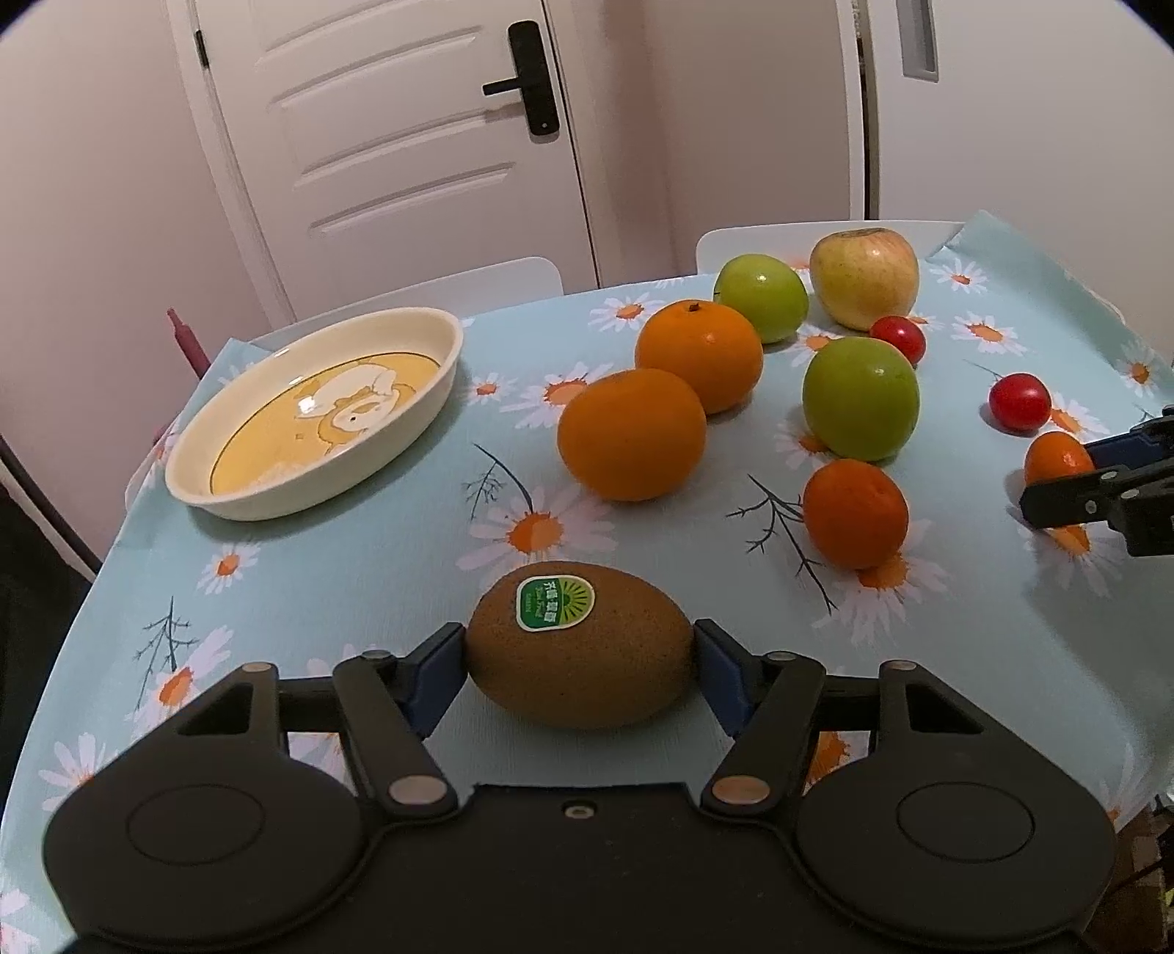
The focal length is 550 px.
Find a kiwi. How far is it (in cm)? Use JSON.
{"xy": [609, 664], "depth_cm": 12.9}
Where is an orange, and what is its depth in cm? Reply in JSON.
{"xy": [703, 343], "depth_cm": 23.0}
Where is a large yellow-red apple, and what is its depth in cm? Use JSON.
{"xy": [866, 276], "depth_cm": 26.4}
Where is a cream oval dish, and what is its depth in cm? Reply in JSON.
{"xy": [328, 409], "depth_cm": 32.4}
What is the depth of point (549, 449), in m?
0.259
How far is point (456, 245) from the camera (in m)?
1.145
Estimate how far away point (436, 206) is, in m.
1.073
